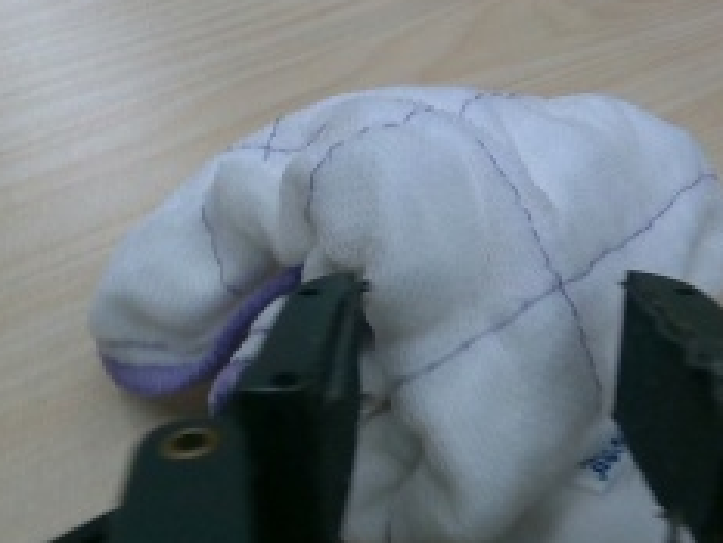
<question>Estimate how far from the lens the surface at (364,352) is.</question>
<answer>10.5 cm</answer>
<question>Need the closer of the surface at (262,79) and the surface at (110,234) to the camera.</question>
<answer>The surface at (110,234)</answer>
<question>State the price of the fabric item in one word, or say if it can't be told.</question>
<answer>Unknown</answer>
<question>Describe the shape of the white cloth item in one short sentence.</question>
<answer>It is a rounded, puffy, crumpled bundle with soft folds.</answer>
<question>Using depth, how far is the surface at (656,386) from the crumpled white cloth near (463,262)?</question>
<answer>3.7 cm</answer>
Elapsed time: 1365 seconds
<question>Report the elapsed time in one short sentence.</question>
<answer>The elapsed time is 1365 seconds.</answer>
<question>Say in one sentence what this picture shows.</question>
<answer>A bunched-up white fabric item with purple stitching and trim lies on a light wood-grain surface, with the dark jaws of a gripper in front of it.</answer>
<question>Farther one, the surface at (718,259) or the crumpled white cloth near (463,262)?</question>
<answer>The surface at (718,259)</answer>
